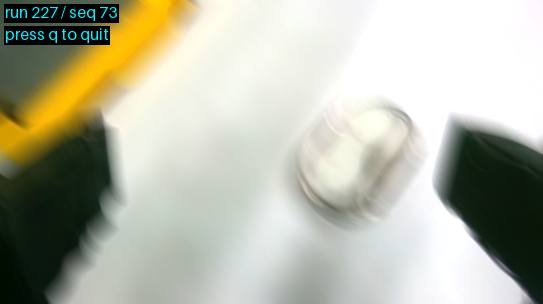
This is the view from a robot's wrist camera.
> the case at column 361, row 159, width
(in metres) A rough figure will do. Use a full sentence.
The physical width of the case at column 361, row 159 comes out to 0.04 meters.
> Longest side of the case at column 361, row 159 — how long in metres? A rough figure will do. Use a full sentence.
The length of the case at column 361, row 159 is about 0.07 meters.
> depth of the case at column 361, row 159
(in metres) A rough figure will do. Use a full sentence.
The image puts the case at column 361, row 159 at a depth of 0.16 meters.
